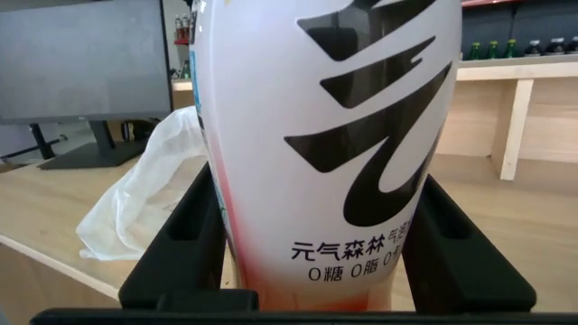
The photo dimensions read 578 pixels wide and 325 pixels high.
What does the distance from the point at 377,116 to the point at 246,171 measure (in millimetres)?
31

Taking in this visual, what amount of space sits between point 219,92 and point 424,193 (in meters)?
0.074

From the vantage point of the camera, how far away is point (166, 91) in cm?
71.2

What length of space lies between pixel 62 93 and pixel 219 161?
90.2 cm

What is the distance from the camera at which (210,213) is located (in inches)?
3.49

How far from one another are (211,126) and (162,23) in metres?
0.743

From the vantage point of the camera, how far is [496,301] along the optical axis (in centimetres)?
6.3

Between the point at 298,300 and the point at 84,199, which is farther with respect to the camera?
the point at 84,199

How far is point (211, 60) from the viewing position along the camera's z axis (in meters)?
0.060

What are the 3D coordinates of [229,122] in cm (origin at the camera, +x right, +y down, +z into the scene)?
(-1.2, -0.9, 6.4)

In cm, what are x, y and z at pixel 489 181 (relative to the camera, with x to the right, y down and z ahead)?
(32.7, 2.9, 47.5)

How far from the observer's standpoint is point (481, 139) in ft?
1.803

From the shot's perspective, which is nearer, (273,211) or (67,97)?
(273,211)

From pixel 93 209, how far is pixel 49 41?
58.8 centimetres

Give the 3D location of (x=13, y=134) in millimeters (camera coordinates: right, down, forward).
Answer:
(-864, -92, 934)

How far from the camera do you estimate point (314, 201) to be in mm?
69

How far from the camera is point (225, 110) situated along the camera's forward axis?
0.207 feet

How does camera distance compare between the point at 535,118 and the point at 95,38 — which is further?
the point at 95,38

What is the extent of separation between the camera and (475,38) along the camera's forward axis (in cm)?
182.3

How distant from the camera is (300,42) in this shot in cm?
5.3

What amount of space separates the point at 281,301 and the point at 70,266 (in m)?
0.408

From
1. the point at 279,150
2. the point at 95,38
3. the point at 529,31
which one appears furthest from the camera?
the point at 529,31

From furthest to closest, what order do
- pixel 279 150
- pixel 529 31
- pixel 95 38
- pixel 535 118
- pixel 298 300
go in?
1. pixel 529 31
2. pixel 95 38
3. pixel 535 118
4. pixel 298 300
5. pixel 279 150
